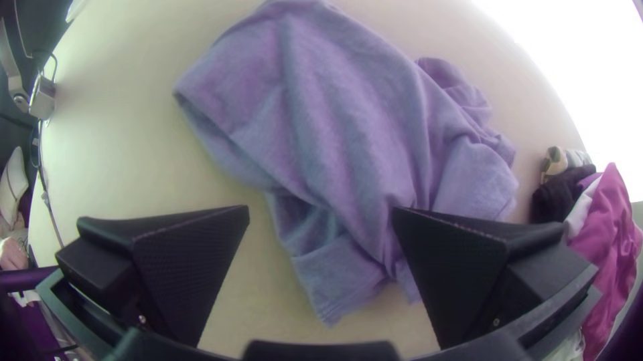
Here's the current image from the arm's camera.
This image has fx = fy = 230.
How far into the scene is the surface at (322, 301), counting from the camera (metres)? 0.141
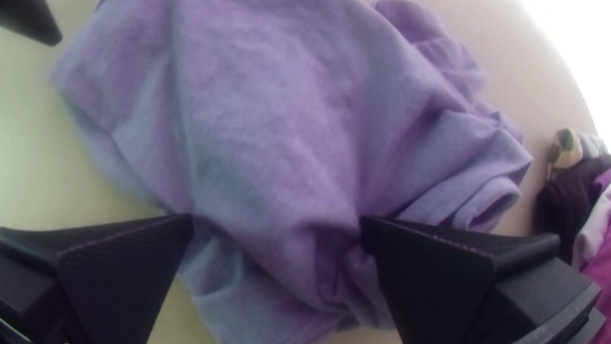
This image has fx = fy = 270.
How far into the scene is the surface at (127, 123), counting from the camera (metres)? 0.105
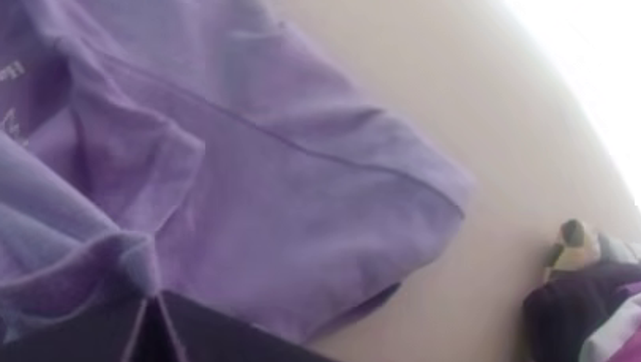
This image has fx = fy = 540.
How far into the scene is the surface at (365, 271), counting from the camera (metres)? 0.261
